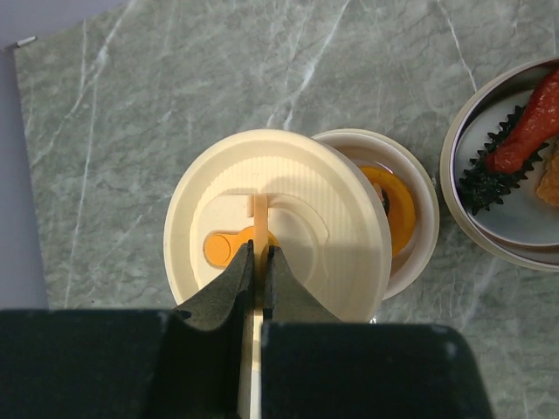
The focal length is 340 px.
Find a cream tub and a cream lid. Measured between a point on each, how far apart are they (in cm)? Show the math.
Cream tub: at (410, 205), depth: about 21.1 cm
Cream lid: at (298, 202), depth: about 15.8 cm
Difference across the image: about 7.2 cm
Depth difference = 21.1 - 15.8 = 5.3 cm
Straight-line distance = sqrt(difference across the image^2 + depth difference^2) = sqrt(7.2^2 + 5.3^2) = 8.9 cm
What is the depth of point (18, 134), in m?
0.414
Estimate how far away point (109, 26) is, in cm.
34.3
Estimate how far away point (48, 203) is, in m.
0.392
